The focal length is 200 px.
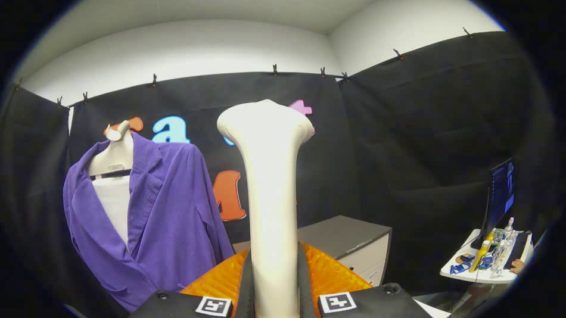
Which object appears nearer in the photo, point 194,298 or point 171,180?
point 194,298

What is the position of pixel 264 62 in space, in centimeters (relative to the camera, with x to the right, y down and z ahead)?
(-13.2, -83.0, 128.6)

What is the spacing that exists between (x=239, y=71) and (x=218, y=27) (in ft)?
1.995

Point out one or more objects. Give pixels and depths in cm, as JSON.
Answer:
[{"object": "garment steamer", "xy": [270, 196], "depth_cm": 12.4}, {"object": "purple jacket", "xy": [170, 220], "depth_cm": 35.4}]

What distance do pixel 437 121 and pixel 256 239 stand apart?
1.258 m

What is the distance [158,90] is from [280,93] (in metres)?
0.790

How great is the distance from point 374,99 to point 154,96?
1.506 m

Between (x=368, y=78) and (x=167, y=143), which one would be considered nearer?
(x=167, y=143)

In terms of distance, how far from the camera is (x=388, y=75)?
1.151 metres

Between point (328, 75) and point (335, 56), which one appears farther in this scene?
point (335, 56)

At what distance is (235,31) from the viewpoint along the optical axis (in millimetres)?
1240

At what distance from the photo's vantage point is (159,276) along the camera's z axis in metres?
0.298

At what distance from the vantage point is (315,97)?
1327 mm

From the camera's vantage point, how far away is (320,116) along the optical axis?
1322 millimetres

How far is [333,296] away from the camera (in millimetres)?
61

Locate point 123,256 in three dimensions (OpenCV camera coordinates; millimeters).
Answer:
(-356, 246, 268)

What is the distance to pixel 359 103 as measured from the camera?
1.426 meters

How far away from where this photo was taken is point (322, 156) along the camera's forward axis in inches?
50.87
